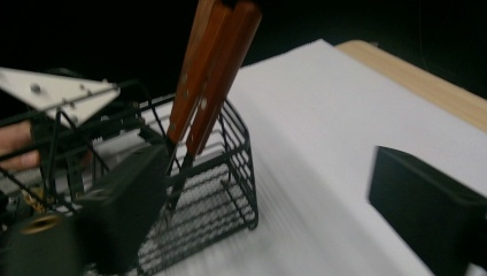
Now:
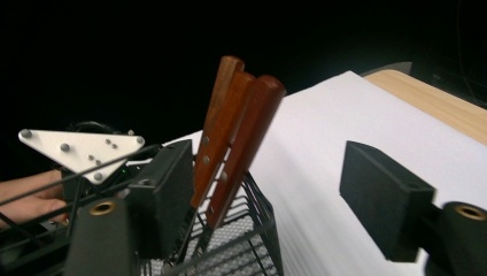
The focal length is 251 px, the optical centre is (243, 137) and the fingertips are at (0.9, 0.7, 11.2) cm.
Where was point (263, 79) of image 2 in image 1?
[241, 4]
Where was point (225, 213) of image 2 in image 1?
[204, 143]
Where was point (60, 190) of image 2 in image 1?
[31, 141]
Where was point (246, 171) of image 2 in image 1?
[224, 97]
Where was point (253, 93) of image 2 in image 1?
[232, 18]
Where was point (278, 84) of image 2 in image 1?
[256, 7]
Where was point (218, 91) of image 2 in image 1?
[197, 28]
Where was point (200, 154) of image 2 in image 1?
[179, 92]
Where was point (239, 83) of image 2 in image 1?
[218, 14]
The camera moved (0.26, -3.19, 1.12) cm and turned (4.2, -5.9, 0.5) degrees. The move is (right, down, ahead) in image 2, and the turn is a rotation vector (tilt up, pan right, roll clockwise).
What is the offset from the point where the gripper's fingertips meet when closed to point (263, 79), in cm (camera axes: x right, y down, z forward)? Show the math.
Same point in image 1: (241, 4)
Lens distortion: small
With the camera's turn undone = (241, 4) rotated by (-4.2, 5.9, -0.5) degrees = (265, 26)
Shift in y = 26 − 79 = -53 px
Pixels from centre = 26 − 137 = -111 px
Depth = (focal length × move down − pixels from centre × move ahead) / shift = (251 × (-3.19) − (-111) × 1.12) / (-53) = (-800.69 − (-124.32)) / (-53) = -676.37 / (-53) = 12.8 cm
Right of the camera = (x − centre x) × depth / focal length = (263 − 243) × 12.8 / 251 = 1.0 cm
Down from the camera = (y − centre y) × depth / focal length = (79 − 137) × 12.8 / 251 = -3.0 cm
Offset = (right, down, depth) − fingertips = (1.0, -3.0, 12.8) − (0.9, 0.7, 11.2) = (0.1, -3.7, 1.6) cm
Is that point where the fingertips would close? no
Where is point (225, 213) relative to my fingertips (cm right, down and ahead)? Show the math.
Same point in image 1: (204, 143)
Lens distortion: small
With the camera's turn undone = (204, 143) rotated by (-4.2, 5.9, -0.5) degrees = (230, 162)
Shift in y = 162 − 213 = -51 px
Pixels from centre = 162 − 137 = 25 px
Depth = (focal length × move down − pixels from centre × move ahead) / shift = (251 × (-3.19) − 25 × 1.12) / (-51) = (-800.69 − 28) / (-51) = -828.69 / (-51) = 16.2 cm
Right of the camera = (x − centre x) × depth / focal length = (225 − 243) × 16.2 / 251 = -1.2 cm
Down from the camera = (y − centre y) × depth / focal length = (213 − 137) × 16.2 / 251 = 4.9 cm
Offset = (right, down, depth) − fingertips = (-1.2, 4.9, 16.2) − (0.9, 0.7, 11.2) = (-2.1, 4.2, 5.0) cm
Is that point where the fingertips would close? no
